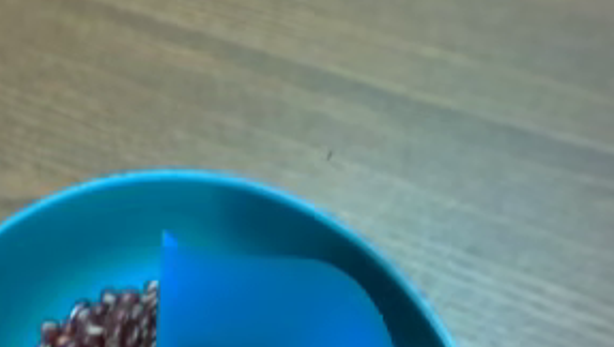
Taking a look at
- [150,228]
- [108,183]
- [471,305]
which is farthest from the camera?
[471,305]

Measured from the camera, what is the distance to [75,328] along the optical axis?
230 mm

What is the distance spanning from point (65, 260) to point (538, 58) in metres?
0.223

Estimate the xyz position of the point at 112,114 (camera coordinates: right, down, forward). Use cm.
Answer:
(-9.1, -2.7, 31.2)

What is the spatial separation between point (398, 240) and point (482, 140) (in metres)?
0.058

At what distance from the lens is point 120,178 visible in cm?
19.4

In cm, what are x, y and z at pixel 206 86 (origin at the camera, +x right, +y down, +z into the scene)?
(-4.7, -4.0, 31.8)

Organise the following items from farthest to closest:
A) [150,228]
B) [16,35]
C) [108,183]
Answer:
1. [16,35]
2. [150,228]
3. [108,183]

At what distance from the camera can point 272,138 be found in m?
0.312

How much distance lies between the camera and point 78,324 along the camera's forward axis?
230 mm

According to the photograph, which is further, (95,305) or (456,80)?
(456,80)

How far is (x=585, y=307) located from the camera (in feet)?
0.973

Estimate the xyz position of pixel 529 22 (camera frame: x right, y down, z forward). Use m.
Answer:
(0.097, -0.068, 0.333)

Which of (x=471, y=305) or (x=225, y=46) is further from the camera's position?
(x=225, y=46)

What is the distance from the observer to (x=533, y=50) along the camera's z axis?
0.329m

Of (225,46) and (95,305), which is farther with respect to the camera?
(225,46)

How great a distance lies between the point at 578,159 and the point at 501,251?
52mm

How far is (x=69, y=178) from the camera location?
302 mm

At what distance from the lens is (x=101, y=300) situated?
0.235m

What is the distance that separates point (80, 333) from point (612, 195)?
21.9cm

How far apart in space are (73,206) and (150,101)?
0.409 feet

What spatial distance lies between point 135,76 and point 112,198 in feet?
0.432

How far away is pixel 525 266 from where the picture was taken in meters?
0.300
